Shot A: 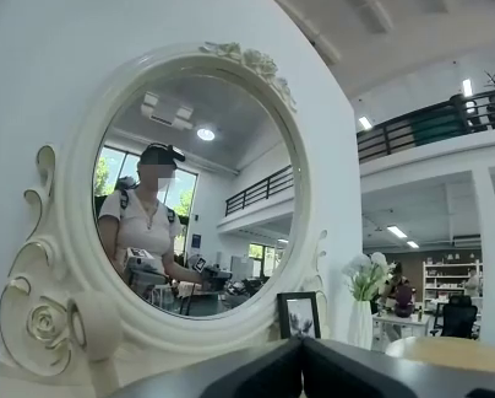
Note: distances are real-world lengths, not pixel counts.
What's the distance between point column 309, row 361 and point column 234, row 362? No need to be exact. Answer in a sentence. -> I'd say 42 mm.
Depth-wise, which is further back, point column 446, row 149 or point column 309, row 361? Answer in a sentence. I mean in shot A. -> That would be point column 446, row 149.
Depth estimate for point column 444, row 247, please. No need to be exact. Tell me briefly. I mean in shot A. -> Depth: 3295 mm.
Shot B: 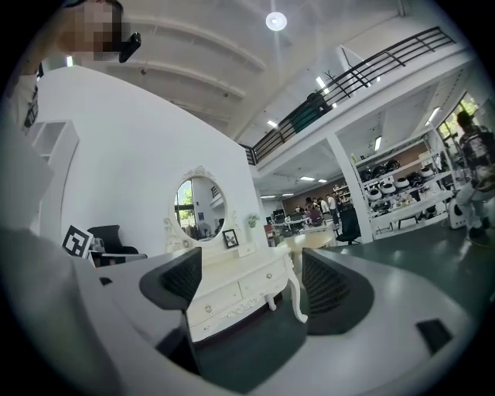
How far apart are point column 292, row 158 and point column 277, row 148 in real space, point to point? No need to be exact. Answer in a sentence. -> That's roughly 560 mm.
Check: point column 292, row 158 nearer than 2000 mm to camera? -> No.
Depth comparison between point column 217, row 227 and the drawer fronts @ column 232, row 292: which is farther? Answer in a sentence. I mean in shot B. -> That would be point column 217, row 227.
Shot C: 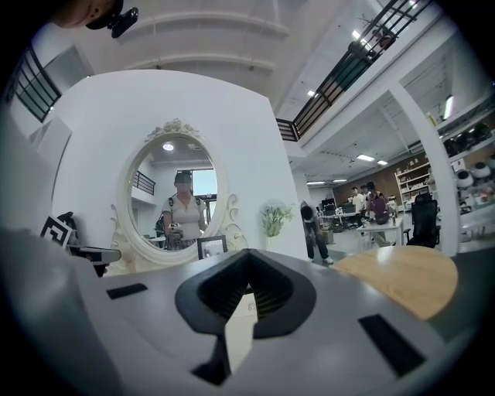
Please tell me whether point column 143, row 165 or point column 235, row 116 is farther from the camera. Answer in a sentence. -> Point column 235, row 116 is the farther one.
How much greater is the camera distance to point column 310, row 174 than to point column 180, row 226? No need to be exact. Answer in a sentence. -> Point column 310, row 174 is farther by 3974 mm.
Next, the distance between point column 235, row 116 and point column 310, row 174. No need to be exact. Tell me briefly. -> 4584 mm or so.
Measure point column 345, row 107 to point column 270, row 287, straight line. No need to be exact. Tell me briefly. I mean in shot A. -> About 1068 mm apart.
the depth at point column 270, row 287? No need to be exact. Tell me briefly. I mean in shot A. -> About 365 mm.
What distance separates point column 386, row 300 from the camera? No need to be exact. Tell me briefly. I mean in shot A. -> 2183 mm, roughly.
